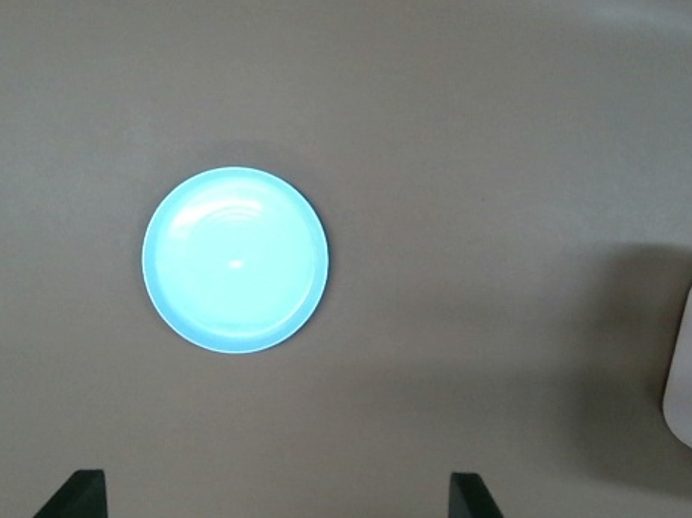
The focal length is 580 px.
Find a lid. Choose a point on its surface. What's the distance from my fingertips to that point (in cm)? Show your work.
Where the fingertips would meet: at (277, 505), depth ≈ 16.4 cm
Lid: at (234, 248), depth ≈ 59.0 cm
Ahead = object depth - fingertip depth = 59.0 - 16.4 = 42.6 cm
Right of the fingertips ≈ -7.0 cm
Down from the fingertips ≈ -10.0 cm
Straight-line distance = √(ahead² + right² + down²) = √(42.6² + (-7.0)² + (-10.0)²) = 44.3 cm
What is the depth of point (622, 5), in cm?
57.7
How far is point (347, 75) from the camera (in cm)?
58.3
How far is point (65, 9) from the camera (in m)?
0.58
